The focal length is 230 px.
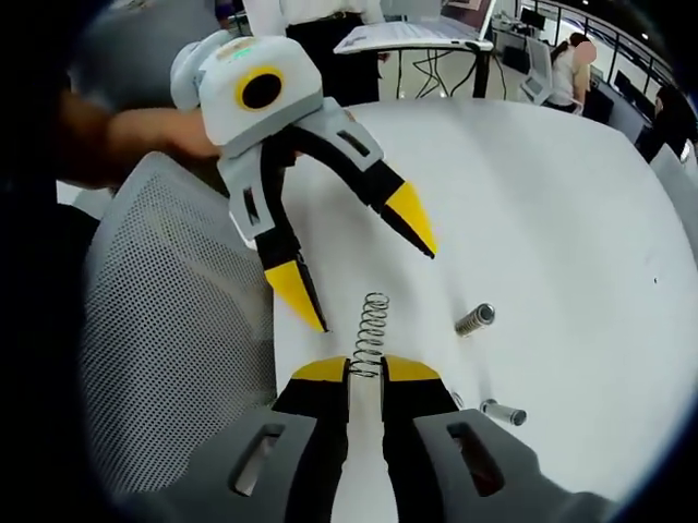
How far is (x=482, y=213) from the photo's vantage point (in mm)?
233

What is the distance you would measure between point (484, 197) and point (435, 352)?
7.38 inches

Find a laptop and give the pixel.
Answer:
[420,33]

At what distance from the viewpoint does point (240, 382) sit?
173mm

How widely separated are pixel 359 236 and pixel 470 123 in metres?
0.30

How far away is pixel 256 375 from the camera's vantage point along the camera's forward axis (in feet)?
0.63

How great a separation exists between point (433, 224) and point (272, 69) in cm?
20.6

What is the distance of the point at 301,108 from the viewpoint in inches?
4.80

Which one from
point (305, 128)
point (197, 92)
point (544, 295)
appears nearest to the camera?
point (197, 92)

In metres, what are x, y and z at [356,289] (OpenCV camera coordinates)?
(-0.002, 0.031, 0.214)

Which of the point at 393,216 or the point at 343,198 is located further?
the point at 343,198

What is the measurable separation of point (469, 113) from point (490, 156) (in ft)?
0.45

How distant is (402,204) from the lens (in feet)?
0.45

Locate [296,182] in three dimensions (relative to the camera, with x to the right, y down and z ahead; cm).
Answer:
(-8.6, -10.1, 29.9)

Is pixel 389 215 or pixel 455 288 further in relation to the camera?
pixel 455 288

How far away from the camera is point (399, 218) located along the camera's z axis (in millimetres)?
137

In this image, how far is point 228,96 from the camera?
80mm

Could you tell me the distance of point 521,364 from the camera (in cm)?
15.3
